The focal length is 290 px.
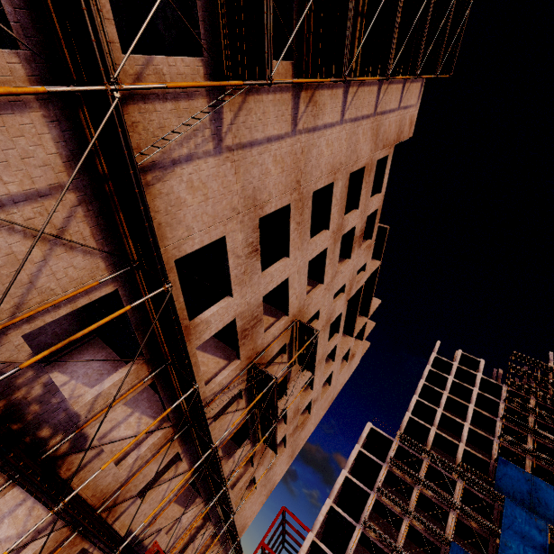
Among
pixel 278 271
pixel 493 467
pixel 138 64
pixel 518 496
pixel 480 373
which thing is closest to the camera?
pixel 138 64

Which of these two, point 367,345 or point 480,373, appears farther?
point 480,373

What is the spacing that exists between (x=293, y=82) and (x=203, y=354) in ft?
41.6

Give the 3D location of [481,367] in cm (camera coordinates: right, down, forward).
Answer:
(3909, 1736, 5541)

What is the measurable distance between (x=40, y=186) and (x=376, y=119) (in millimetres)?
17254

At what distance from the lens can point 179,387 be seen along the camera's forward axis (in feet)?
35.4

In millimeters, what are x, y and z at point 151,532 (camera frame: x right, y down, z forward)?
(-5778, 11793, 13332)

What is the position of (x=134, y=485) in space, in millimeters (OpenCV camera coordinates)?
(-5522, 8063, 11196)

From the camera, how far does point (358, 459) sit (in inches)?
1640

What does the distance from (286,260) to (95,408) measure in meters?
9.57

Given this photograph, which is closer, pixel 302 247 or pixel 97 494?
pixel 97 494

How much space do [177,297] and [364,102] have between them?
45.1 ft

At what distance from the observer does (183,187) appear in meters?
8.31

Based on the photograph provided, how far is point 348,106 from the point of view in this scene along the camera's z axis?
13958 mm

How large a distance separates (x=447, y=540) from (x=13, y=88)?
47.0 meters

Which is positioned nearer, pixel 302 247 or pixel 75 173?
pixel 75 173

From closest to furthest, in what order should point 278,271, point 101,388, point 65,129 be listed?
point 65,129 < point 101,388 < point 278,271

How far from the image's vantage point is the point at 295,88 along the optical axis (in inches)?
416

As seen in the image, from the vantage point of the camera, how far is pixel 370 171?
19056mm

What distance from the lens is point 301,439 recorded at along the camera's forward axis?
95.2 ft

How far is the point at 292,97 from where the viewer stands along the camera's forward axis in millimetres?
10616

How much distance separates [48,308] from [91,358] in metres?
10.1

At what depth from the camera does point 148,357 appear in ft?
31.1
